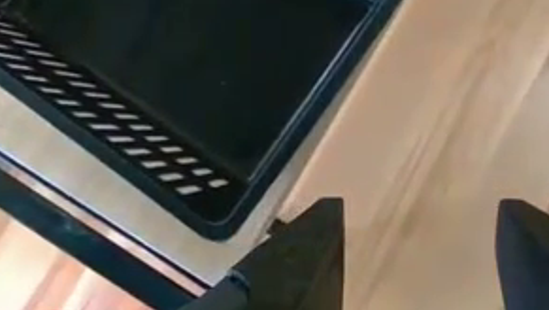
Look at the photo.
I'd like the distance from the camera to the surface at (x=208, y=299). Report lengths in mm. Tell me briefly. 71mm.
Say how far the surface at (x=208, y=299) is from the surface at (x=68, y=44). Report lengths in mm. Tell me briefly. 201mm
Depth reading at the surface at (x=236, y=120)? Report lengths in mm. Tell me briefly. Roughly 234mm from the viewpoint.
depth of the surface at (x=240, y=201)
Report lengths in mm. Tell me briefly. Close to 181mm.
